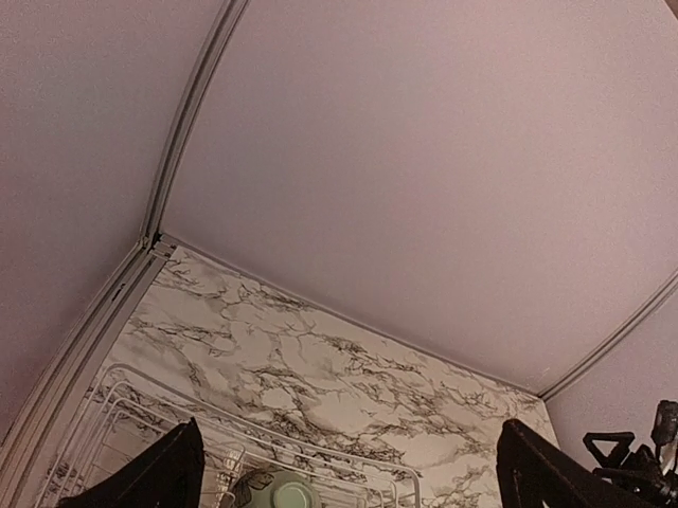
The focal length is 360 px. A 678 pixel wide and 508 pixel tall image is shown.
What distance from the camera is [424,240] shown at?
0.674 m

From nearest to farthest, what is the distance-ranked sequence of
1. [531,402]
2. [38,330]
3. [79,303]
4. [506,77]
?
[38,330] → [79,303] → [506,77] → [531,402]

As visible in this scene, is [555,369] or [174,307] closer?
[174,307]

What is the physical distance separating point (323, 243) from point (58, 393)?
0.519 metres

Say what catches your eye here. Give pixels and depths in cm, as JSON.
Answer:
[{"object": "bowl", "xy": [278, 493], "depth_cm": 33.5}]

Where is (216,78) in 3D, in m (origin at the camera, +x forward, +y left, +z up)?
(0.505, 0.211, 0.297)

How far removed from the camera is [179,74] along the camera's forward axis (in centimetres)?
43.4

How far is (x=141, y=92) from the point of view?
35.8cm

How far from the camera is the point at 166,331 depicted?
50.5 centimetres

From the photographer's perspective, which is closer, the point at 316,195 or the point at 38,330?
the point at 38,330

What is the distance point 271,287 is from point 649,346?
101.2cm

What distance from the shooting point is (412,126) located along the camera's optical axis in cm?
55.1

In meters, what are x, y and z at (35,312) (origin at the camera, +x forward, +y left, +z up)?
(0.311, 0.369, -0.061)

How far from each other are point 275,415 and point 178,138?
0.481 m

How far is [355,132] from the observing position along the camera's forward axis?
560 millimetres

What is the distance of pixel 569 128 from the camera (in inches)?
20.97

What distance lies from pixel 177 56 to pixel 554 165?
65.3 cm

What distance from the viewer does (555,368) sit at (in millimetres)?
910
